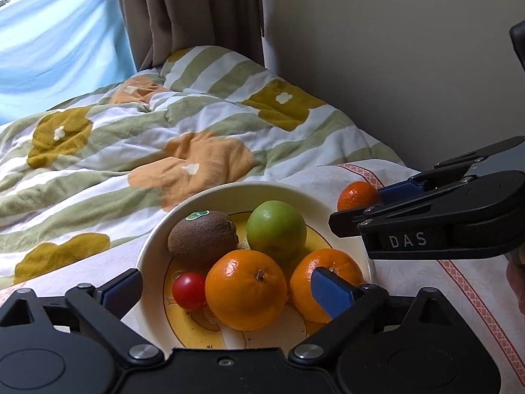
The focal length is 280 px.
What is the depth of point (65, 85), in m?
1.093
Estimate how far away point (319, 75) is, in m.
0.963
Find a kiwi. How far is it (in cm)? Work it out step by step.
Position in the image: (204, 236)
Edges: (176, 259), (229, 218)
Apparent size = √((229 - 176)² + (259 - 218)²) = 67 px
Physical size ≈ 5.8 cm
Distance = focal length × physical size / apparent size = 280 × 5.8 / 67 = 24.2 cm
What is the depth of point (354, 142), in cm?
57.9
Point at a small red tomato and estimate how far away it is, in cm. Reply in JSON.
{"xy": [190, 285], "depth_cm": 21.4}
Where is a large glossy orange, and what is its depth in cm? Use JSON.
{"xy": [246, 285], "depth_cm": 18.4}
